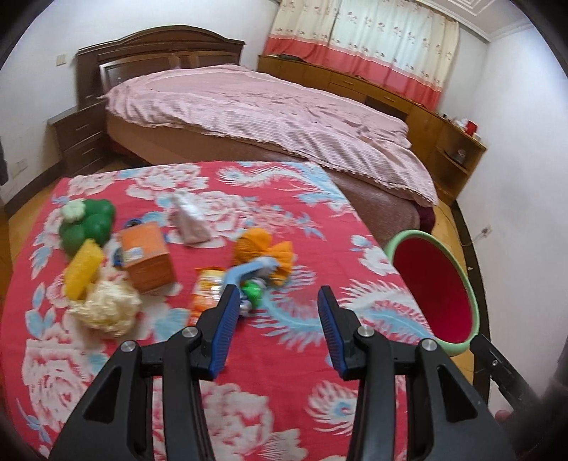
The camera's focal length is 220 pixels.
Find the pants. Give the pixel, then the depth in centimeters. I don't see the pants anywhere in the frame.
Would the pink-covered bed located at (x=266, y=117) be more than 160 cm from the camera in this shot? No
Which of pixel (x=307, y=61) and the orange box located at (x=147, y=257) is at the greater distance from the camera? Pixel (x=307, y=61) is more distant.
